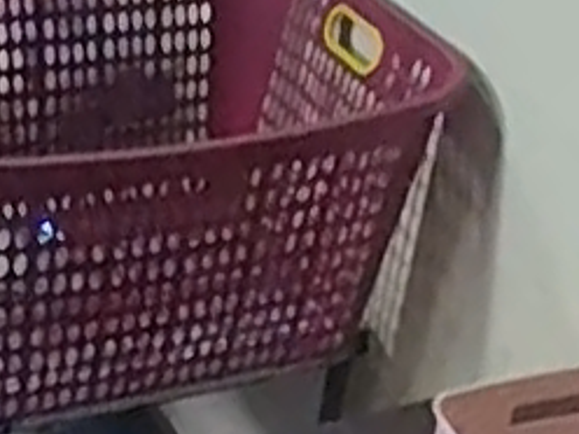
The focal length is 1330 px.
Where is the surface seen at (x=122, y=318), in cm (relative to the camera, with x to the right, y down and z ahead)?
(-14.6, 8.9, 115.5)

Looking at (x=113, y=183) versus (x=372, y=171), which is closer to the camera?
(x=113, y=183)

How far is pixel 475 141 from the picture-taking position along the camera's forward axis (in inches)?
49.16

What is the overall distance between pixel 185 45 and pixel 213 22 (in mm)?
41

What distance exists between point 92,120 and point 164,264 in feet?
1.318

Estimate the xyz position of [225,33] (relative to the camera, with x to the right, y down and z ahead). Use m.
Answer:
(-0.073, -0.204, 1.507)

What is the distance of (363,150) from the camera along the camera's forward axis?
116.3cm

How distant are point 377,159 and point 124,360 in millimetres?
286

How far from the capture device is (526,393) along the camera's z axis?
99.1cm

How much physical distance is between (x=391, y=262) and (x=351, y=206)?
17.1cm

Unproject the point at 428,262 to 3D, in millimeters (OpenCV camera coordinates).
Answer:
(137, 46, 1341)

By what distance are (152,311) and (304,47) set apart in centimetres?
42.4

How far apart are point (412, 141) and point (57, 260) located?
32.7 cm

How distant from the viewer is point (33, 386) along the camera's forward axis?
1165 millimetres

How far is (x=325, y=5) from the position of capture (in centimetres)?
149.4

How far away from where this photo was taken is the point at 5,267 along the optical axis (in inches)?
41.96

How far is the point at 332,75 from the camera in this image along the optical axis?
56.58 inches

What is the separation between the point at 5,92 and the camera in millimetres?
1411

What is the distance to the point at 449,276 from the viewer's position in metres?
1.298
